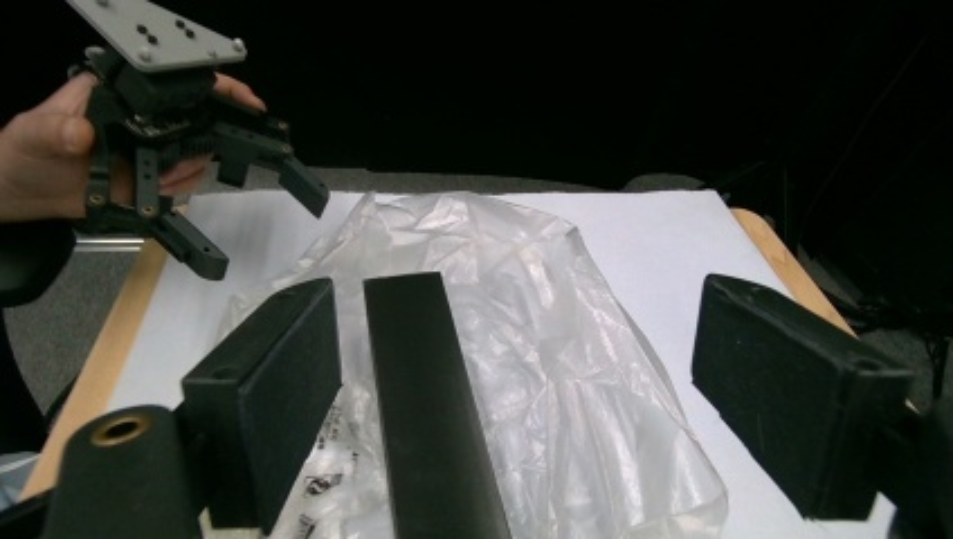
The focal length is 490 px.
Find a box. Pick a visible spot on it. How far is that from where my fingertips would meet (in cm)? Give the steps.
Where the fingertips would meet: pixel (514, 297), depth ≈ 11.2 cm
Box: pixel (428, 405), depth ≈ 24.3 cm
Ahead = object depth - fingertip depth = 24.3 - 11.2 = 13.1 cm
Right of the fingertips ≈ -3.2 cm
Down from the fingertips ≈ 6.1 cm
Distance = √(ahead² + right² + down²) = √(13.1² + (-3.2)² + 6.1²) = 14.8 cm
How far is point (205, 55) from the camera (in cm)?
27.2
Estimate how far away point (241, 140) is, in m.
0.313
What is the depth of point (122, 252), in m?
1.243
